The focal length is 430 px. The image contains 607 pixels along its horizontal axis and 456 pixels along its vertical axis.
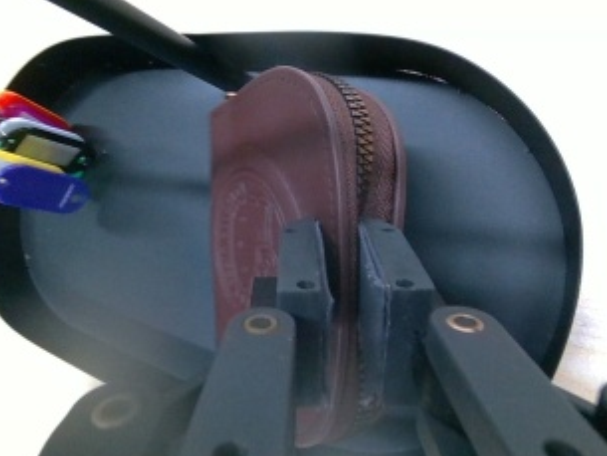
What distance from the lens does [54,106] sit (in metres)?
0.255

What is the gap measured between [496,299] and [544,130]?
2.27 inches

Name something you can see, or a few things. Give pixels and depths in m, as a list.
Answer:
- brown zippered leather pouch [305,190]: 0.119 m

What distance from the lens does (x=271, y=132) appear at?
0.133 metres

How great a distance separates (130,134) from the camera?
226 mm

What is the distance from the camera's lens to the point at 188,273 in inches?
8.00

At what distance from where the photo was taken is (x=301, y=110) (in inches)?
4.68

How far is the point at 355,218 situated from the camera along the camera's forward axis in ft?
0.356

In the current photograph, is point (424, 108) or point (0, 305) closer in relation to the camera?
point (424, 108)

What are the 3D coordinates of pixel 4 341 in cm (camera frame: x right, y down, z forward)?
(-18.3, 7.0, 26.1)

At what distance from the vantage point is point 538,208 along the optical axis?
0.466 ft

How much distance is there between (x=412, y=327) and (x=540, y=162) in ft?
0.309

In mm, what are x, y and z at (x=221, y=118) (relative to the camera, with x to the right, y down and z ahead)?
(-31, -42, 165)

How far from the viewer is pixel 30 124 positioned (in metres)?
0.205

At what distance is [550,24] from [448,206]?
7.0 cm

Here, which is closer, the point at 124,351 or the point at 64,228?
the point at 124,351

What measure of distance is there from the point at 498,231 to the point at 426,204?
2.6cm

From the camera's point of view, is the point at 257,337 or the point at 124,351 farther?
the point at 124,351
